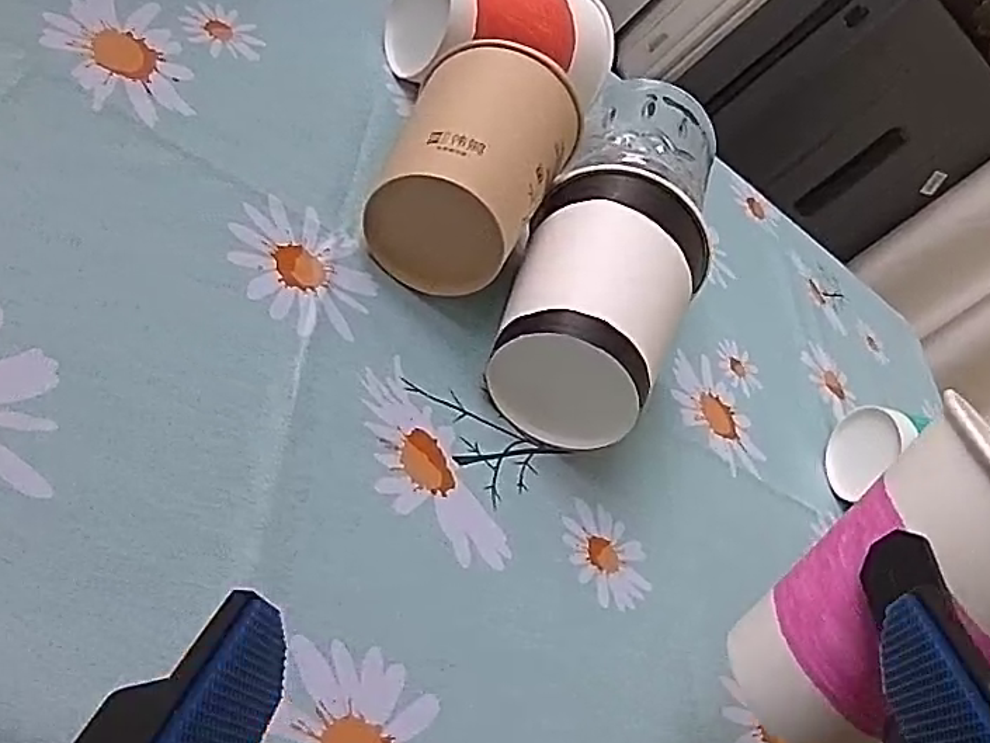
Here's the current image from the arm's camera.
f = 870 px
<question>To grasp the tan cup near (486, 139), what opening width is needed? (in inches)</question>
<answer>2.1 inches</answer>
<question>What's the distance from my viewpoint to the red-sleeved cup near (440, 6)? (in inches)</question>
<answer>13.8 inches</answer>
